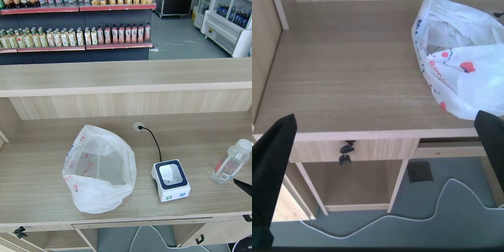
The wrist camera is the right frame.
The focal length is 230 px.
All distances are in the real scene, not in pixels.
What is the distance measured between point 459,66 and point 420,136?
140mm

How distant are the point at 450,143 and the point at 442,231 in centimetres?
63.5

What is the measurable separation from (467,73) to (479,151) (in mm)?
241

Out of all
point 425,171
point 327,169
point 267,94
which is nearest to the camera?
point 267,94

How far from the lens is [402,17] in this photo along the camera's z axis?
65.1 centimetres

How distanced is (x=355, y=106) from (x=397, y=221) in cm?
73.0

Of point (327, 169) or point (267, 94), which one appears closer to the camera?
point (267, 94)

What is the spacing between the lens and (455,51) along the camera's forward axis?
0.401m

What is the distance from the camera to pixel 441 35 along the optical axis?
59.0 cm

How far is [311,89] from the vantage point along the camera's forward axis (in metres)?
0.471

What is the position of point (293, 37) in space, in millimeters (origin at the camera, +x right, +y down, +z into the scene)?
(-213, -221, 572)

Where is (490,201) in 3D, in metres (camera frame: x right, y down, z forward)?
(0.515, 0.351, 1.083)

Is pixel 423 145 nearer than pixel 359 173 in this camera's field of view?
Yes

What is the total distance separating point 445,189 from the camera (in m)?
1.103

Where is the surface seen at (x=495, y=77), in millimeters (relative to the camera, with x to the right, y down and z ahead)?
(185, -76, 379)

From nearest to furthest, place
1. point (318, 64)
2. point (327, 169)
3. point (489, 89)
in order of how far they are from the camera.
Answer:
1. point (489, 89)
2. point (318, 64)
3. point (327, 169)

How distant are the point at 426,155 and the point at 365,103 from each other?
8.17 inches

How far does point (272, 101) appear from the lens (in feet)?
1.463

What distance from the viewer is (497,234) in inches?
39.77

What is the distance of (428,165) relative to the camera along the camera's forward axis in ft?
3.835

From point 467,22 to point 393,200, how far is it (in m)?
0.627

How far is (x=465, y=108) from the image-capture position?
41.5 centimetres

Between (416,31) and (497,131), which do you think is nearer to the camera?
(497,131)
